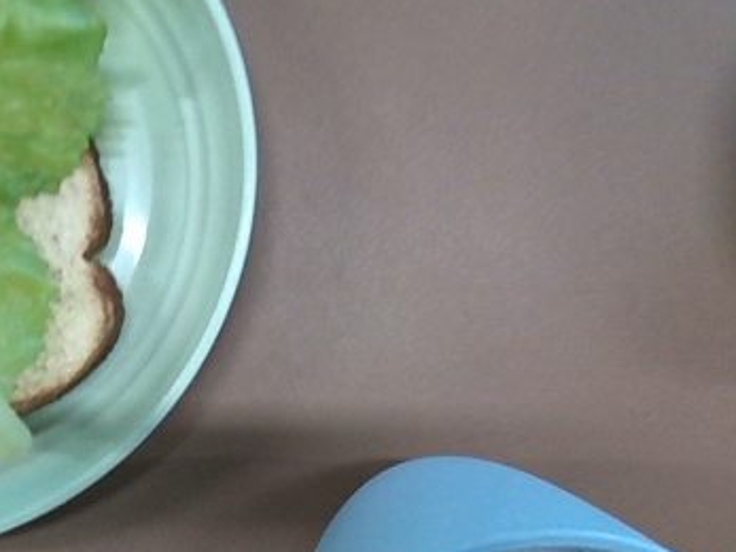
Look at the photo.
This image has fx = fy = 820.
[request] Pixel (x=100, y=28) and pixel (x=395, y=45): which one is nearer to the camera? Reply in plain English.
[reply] Of pixel (x=100, y=28) and pixel (x=395, y=45), nearest the camera position is pixel (x=100, y=28).
